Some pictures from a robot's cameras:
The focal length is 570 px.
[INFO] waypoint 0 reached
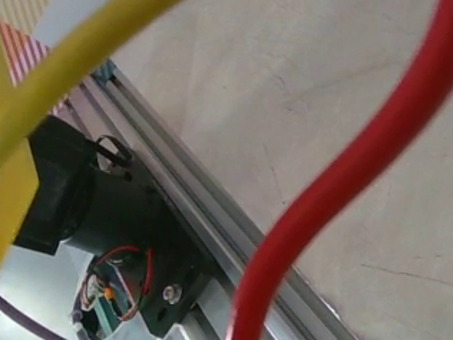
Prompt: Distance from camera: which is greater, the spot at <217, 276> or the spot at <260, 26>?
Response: The spot at <260, 26>.

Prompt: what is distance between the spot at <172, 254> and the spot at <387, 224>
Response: 169 millimeters.

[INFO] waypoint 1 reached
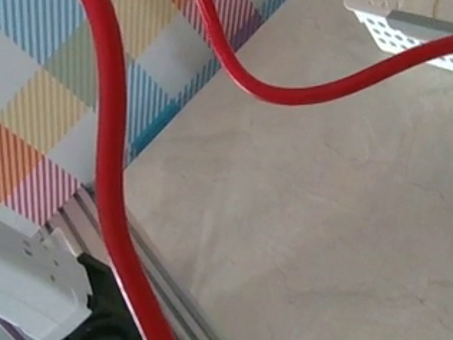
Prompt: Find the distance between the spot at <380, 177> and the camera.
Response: 541 millimeters.

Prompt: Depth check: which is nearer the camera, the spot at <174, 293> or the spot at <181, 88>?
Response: The spot at <174, 293>.

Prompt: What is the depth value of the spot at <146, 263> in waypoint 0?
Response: 413 millimeters.

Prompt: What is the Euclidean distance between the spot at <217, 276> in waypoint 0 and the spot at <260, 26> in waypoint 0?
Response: 198 millimeters.

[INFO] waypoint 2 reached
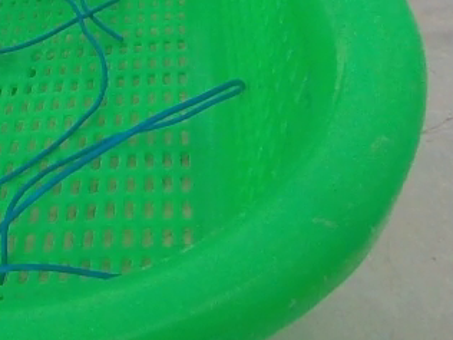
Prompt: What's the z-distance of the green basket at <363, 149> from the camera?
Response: 83 millimeters.

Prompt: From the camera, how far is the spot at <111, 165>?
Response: 211 millimeters.

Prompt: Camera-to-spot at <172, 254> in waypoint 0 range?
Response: 401 millimeters.

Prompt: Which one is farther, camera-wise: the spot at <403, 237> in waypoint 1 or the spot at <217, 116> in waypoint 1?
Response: The spot at <217, 116> in waypoint 1.

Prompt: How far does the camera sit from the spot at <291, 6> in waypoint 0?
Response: 423 millimeters.

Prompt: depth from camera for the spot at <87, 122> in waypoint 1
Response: 755 millimeters.

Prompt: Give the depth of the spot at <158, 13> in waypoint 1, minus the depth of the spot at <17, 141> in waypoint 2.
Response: 519 millimeters.

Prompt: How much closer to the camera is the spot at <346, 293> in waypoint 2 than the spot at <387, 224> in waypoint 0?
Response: 112 millimeters.

